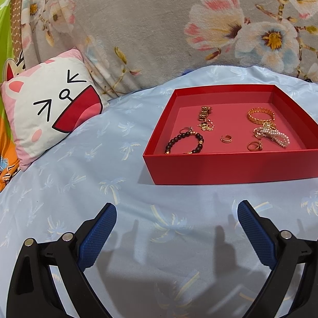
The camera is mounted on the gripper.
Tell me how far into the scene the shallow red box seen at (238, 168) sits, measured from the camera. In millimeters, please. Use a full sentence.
The shallow red box seen at (238, 168) appears at a camera distance of 151 mm.

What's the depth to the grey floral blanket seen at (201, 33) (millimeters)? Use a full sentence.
The estimated depth of the grey floral blanket seen at (201, 33) from the camera is 330 mm.

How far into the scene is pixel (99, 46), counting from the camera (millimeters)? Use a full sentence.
Pixel (99, 46) lies at roughly 416 mm from the camera.

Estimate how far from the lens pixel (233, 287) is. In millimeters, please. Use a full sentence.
The depth of pixel (233, 287) is 86 mm.

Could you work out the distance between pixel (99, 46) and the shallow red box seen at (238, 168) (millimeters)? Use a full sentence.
Pixel (99, 46) and the shallow red box seen at (238, 168) sit about 557 mm from each other.

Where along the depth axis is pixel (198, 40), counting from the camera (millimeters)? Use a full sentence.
Pixel (198, 40) is at a depth of 349 mm.

